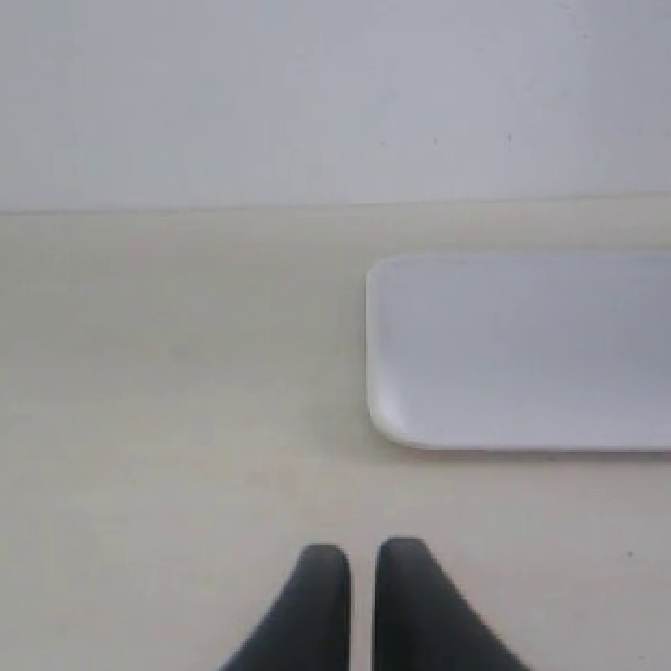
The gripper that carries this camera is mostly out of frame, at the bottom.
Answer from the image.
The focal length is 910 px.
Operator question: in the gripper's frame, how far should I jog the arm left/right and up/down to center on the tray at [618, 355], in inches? The in-plane displacement from the gripper axis to the tray at [618, 355] amounts to 5.4 inches to the right and 3.1 inches down.
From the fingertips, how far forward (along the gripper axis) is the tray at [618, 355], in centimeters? 37.7 centimeters more.
